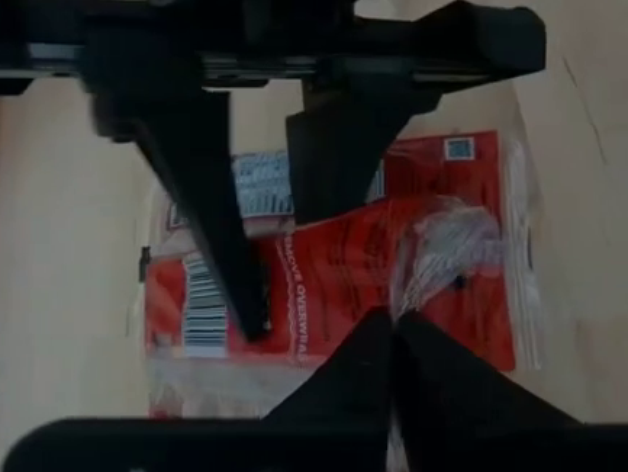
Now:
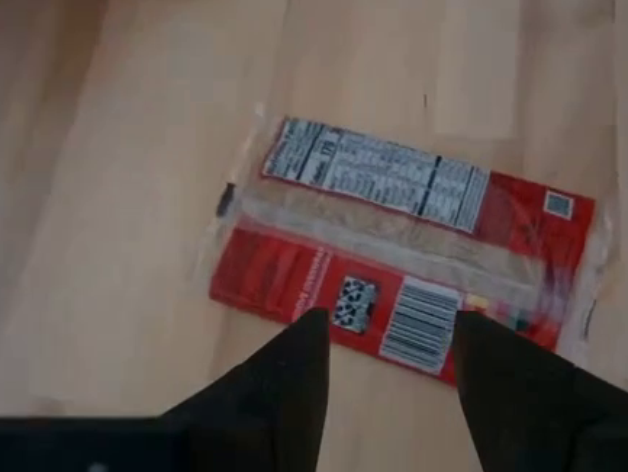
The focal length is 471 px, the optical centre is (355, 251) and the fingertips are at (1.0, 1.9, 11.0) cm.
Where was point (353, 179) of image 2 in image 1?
[254, 199]
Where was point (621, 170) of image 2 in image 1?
[519, 97]
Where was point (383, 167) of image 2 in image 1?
[280, 177]
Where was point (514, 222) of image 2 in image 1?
[421, 182]
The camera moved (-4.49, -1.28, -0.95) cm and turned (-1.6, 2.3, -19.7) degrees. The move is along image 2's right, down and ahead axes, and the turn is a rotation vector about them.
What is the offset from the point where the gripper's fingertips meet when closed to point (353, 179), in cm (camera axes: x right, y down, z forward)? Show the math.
Match in image 1: (254, 199)
Lens distortion: small
Corrected for the turn = (254, 199) rotated by (1.6, -2.3, 19.7) degrees = (260, 151)
Parallax in x = 260 - 353 = -93 px
Pixels from centre = 260 - 355 = -95 px
Depth = (focal length * move right - pixels from centre * move ahead) / parallax = (471 * (-4.49) - (-95) * (-0.95)) / (-93) = (-2114.79 - 90.25) / (-93) = -2205.04 / (-93) = 23.7 cm
Right of the camera = (x - centre x) * depth / focal length = (353 - 355) * 23.7 / 471 = -0.1 cm
Down from the camera = (y - centre y) * depth / focal length = (179 - 251) * 23.7 / 471 = -3.6 cm
Offset = (right, down, depth) - fingertips = (-0.1, -3.6, 23.7) - (1.0, 1.9, 11.0) = (-1.1, -5.5, 12.7) cm
If I closed now, would that point be between the fingertips? no
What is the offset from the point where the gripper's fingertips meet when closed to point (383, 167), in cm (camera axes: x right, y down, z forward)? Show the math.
Match in image 1: (280, 177)
Lens distortion: small
Corrected for the turn = (280, 177) rotated by (1.6, -2.3, 19.7) degrees = (292, 139)
Parallax in x = 292 - 383 = -91 px
Pixels from centre = 292 - 355 = -63 px
Depth = (focal length * move right - pixels from centre * move ahead) / parallax = (471 * (-4.49) - (-63) * (-0.95)) / (-91) = (-2114.79 - 59.85) / (-91) = -2174.64 / (-91) = 23.9 cm
Right of the camera = (x - centre x) * depth / focal length = (383 - 355) * 23.9 / 471 = 1.4 cm
Down from the camera = (y - centre y) * depth / focal length = (167 - 251) * 23.9 / 471 = -4.3 cm
Offset = (right, down, depth) - fingertips = (1.4, -4.3, 23.9) - (1.0, 1.9, 11.0) = (0.4, -6.2, 12.9) cm
If I closed now, would that point be between the fingertips? no
